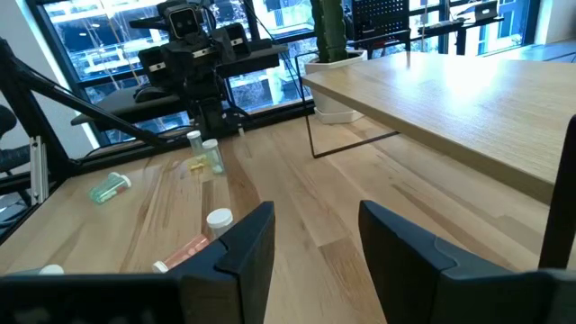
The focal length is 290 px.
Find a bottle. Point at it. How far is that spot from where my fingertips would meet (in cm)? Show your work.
Where the fingertips would meet: pixel (322, 212), depth ~ 10.9 cm
Bottle: pixel (211, 144), depth ~ 52.9 cm
Ahead = object depth - fingertip depth = 52.9 - 10.9 = 42.0 cm
Right of the fingertips ~ -16.1 cm
Down from the fingertips ~ -5.2 cm
Straight-line distance = sqrt(ahead**2 + right**2 + down**2) = sqrt(42.0**2 + (-16.1)**2 + (-5.2)**2) = 45.3 cm
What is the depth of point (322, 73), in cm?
45.6
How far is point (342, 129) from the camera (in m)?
0.634
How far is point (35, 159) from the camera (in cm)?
60.0
